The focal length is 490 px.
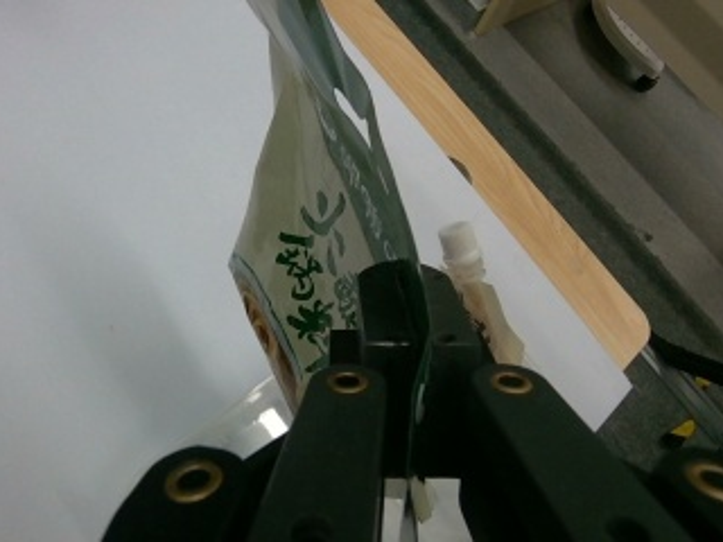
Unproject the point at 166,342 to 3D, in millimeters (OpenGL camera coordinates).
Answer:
(-133, -48, -330)

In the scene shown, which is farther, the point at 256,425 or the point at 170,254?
the point at 170,254

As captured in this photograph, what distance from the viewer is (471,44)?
1539 millimetres

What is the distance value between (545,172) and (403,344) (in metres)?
1.46

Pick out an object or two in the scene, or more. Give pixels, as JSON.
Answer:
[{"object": "green pouch", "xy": [315, 242]}]

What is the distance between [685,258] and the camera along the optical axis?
1.44 meters

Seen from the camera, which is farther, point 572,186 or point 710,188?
point 710,188

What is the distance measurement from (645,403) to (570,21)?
1327mm

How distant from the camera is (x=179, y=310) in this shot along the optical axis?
0.34m

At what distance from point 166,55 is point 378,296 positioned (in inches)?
16.50

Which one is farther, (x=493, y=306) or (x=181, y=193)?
(x=181, y=193)

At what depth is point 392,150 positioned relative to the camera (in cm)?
45.6

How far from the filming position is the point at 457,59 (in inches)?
58.66

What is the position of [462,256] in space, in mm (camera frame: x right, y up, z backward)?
(48, 7, -237)

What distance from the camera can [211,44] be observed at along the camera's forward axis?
1.457ft

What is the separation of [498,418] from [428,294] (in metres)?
0.03

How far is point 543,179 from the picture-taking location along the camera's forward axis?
1.40 meters

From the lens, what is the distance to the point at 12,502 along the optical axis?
271mm
